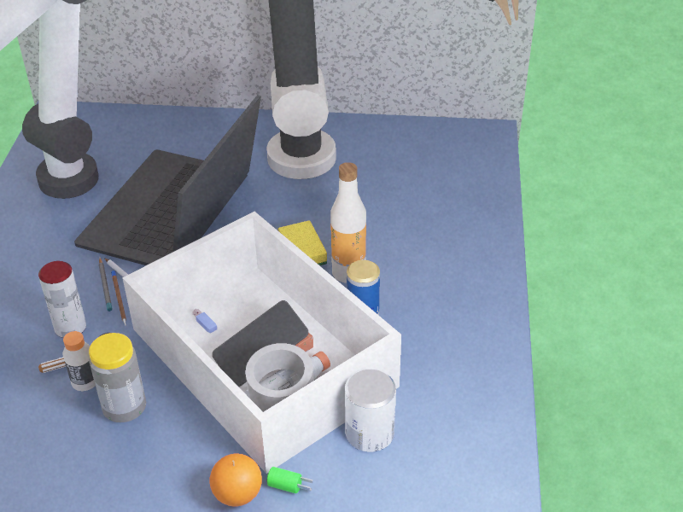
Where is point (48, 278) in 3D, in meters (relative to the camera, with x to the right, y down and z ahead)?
(-0.465, 0.036, 1.598)

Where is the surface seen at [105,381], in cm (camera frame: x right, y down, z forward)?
(-34.7, 18.5, 148.2)

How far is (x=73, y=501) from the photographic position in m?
1.45

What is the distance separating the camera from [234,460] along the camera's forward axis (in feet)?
4.64

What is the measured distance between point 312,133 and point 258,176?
0.15 metres

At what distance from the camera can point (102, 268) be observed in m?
1.80

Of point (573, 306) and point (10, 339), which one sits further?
point (573, 306)

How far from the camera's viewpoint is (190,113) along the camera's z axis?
217.4 centimetres

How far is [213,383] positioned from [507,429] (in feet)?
1.47

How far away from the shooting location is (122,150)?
2.08 metres

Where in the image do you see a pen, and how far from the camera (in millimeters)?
(119,297), 1746 millimeters

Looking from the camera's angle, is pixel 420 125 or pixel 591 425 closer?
pixel 420 125

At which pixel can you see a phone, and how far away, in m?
[258,338], 1.609 m

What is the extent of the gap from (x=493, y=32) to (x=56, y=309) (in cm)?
100.3

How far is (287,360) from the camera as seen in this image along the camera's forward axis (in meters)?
1.54

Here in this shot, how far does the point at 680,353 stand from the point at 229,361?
149.9cm

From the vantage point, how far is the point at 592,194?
314.3cm

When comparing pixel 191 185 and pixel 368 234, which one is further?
pixel 368 234

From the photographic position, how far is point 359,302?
157.0 centimetres
